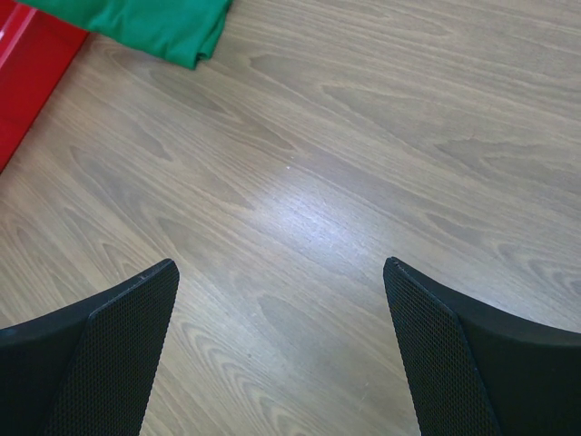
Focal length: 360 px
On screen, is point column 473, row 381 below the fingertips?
yes
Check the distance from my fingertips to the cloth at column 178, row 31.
about 41.1cm
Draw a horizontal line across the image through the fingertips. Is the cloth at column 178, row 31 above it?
yes
